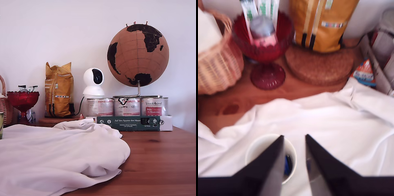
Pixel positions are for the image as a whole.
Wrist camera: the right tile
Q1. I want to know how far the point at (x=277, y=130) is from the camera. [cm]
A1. The point at (x=277, y=130) sits about 49.1 cm away.

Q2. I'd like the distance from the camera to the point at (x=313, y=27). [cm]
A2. 55.1 cm.

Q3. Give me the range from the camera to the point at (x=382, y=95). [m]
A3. 0.529 m or so.

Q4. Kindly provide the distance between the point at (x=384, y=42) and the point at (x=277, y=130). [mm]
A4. Just about 410 mm.

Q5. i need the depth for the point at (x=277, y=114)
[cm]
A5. 51.4 cm or so.

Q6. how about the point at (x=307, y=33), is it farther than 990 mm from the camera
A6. No.

